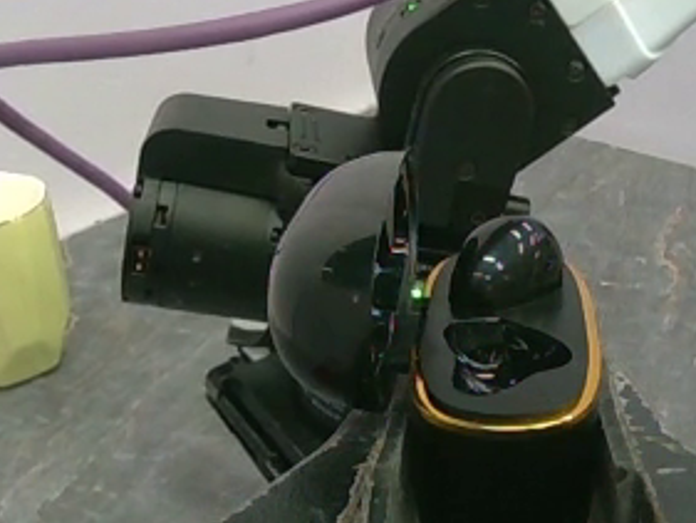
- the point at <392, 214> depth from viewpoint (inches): 4.6
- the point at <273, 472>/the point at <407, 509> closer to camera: point at <407, 509>
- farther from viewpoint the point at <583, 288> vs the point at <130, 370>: point at <130, 370>
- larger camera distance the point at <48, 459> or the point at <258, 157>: point at <48, 459>
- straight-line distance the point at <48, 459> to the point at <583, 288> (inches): 19.3
